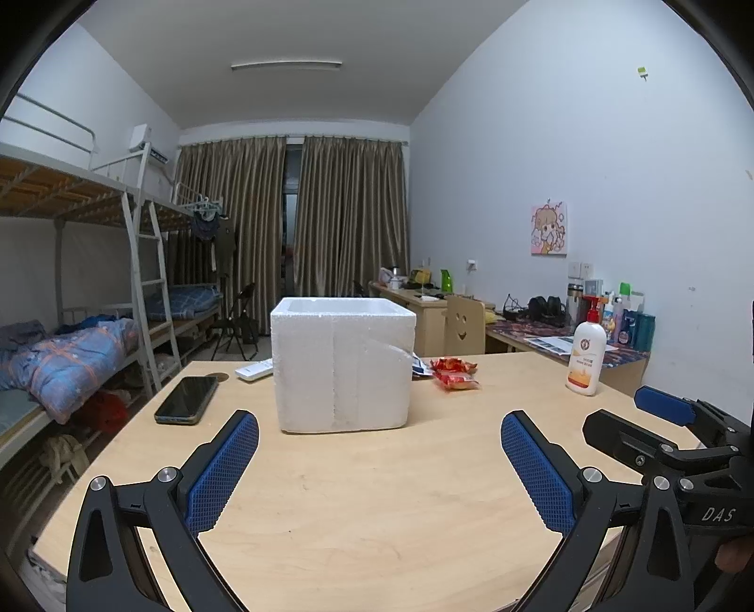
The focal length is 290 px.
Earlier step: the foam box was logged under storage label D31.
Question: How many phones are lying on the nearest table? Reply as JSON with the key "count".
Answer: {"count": 1}

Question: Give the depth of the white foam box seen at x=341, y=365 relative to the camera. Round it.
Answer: approx. 14 in

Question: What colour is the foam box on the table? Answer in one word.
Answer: White

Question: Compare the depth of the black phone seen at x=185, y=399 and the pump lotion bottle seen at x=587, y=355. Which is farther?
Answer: the pump lotion bottle

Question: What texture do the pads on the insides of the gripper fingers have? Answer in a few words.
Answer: small raised bumps in a grid

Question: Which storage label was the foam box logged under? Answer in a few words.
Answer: Label D31

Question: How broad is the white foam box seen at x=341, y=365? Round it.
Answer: approx. 7 in

